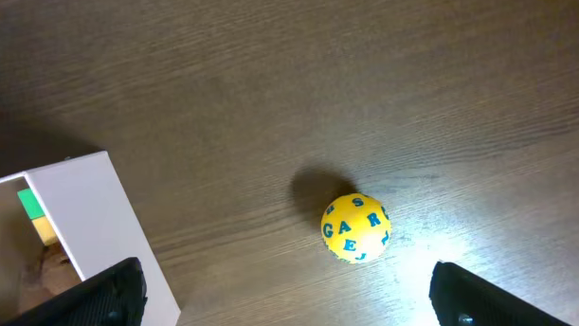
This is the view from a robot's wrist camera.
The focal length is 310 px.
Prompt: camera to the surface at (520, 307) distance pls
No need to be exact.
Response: 64 millimeters

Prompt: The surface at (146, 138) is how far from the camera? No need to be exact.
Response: 295 millimeters

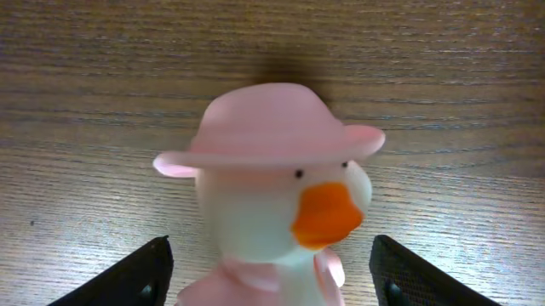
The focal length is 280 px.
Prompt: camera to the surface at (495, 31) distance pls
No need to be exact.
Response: 101 millimeters

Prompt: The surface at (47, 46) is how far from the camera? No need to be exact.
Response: 108 millimeters

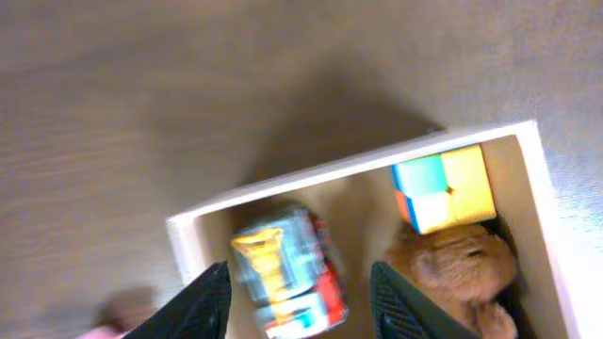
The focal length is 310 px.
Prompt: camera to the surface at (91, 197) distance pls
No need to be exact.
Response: 290 millimeters

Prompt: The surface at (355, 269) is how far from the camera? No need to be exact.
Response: 266 millimeters

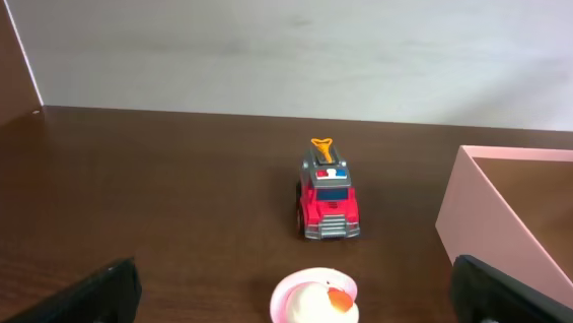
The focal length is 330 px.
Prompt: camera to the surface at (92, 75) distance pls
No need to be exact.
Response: 636 millimeters

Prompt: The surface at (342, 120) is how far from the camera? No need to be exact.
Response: 619 millimeters

